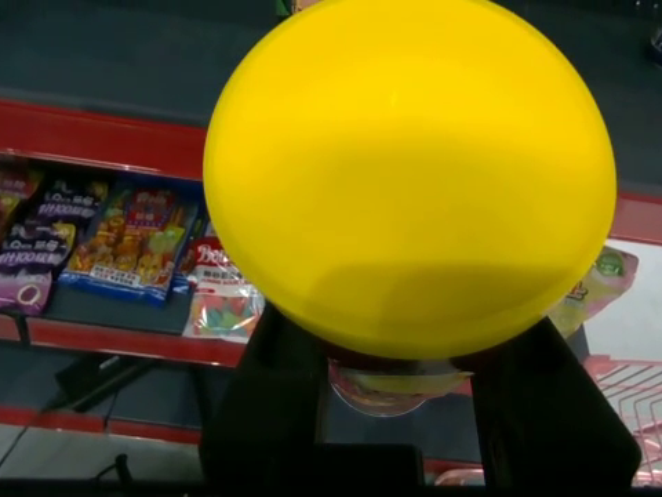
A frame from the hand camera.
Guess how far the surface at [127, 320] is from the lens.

~69.1 cm

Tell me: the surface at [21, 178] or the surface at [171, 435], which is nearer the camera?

the surface at [21, 178]

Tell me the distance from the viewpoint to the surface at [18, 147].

~36.4 cm

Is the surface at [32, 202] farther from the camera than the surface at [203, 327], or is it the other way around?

the surface at [32, 202]

